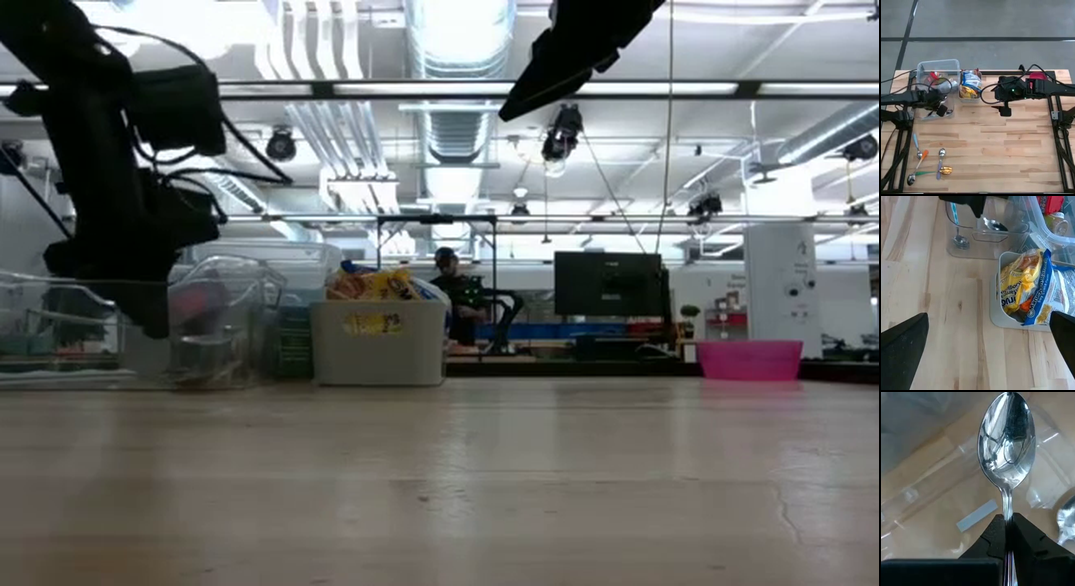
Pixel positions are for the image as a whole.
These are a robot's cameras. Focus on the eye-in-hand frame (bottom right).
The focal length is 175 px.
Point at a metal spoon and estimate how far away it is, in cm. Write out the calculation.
Position in the image: (1007, 441)
Endpoints: (980, 466), (1031, 466)
Size in pixels = 1031 - 980 = 51 px
True size ≈ 3.3 cm
Depth = focal length * true size / size in pixels = 175 * 3.3 / 51 = 11.3 cm
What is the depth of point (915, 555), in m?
0.15
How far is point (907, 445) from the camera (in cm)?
14.8
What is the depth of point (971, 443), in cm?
15.4
